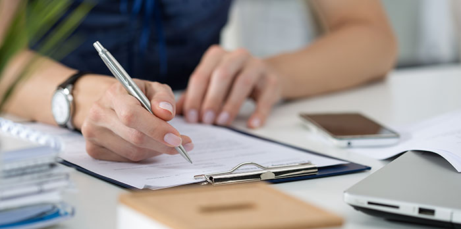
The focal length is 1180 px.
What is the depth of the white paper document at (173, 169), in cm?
110.3
